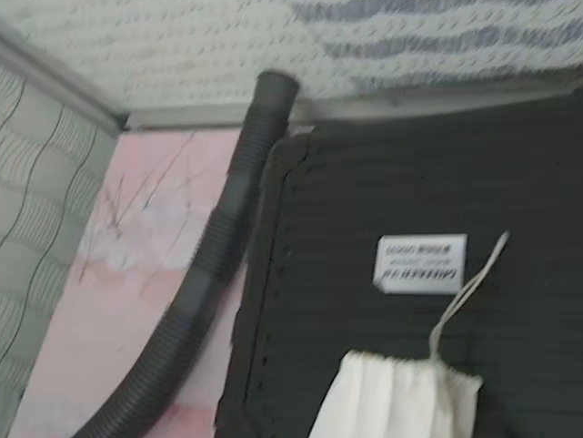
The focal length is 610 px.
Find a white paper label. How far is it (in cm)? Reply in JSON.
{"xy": [417, 265], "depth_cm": 45.4}
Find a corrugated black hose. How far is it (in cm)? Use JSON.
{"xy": [157, 386], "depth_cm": 57.1}
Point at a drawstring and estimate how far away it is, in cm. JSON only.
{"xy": [472, 284], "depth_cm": 42.4}
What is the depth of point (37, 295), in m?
0.766
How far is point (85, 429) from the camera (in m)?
0.572
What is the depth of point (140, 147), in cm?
77.3
